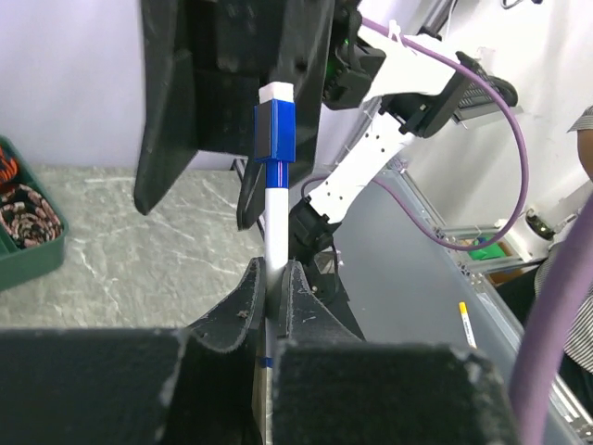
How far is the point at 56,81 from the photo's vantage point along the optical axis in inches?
22.92

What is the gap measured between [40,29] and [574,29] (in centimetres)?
138.2

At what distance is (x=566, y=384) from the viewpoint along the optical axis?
830 millimetres

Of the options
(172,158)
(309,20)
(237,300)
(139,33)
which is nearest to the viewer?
(237,300)

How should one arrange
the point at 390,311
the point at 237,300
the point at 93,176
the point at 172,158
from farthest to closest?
the point at 390,311 > the point at 93,176 > the point at 172,158 > the point at 237,300

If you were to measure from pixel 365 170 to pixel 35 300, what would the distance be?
20.50 inches

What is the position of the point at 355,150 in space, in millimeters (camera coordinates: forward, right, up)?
(579, 96, 118)

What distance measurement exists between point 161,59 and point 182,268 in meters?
0.494

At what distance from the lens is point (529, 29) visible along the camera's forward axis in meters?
1.062

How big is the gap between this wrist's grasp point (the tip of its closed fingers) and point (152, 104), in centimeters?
10.2

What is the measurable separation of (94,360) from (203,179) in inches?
31.01

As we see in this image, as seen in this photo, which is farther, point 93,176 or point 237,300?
point 93,176

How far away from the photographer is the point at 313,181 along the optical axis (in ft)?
2.880

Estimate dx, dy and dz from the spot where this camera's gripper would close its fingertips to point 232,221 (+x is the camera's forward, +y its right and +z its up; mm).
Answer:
(593, -123, 25)

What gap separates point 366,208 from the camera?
3.128 feet

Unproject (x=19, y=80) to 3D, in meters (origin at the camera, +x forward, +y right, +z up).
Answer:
(0.564, -0.432, 0.227)

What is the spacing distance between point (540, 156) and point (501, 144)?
12.03 inches

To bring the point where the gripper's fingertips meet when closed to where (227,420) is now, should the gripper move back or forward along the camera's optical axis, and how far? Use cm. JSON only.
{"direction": "back", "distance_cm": 9.1}

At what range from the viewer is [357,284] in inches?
29.88

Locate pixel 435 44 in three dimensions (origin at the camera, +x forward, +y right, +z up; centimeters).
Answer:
(44.8, 17.4, 22.4)

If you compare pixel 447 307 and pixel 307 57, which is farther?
pixel 447 307

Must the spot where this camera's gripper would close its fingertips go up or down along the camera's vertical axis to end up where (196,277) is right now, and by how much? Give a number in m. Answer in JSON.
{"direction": "down", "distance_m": 0.073}

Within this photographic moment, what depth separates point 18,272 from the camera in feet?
1.591

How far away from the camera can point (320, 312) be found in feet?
0.296

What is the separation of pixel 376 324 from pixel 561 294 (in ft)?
2.201

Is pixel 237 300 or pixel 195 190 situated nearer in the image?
pixel 237 300

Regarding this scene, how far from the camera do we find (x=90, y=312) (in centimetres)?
52.1
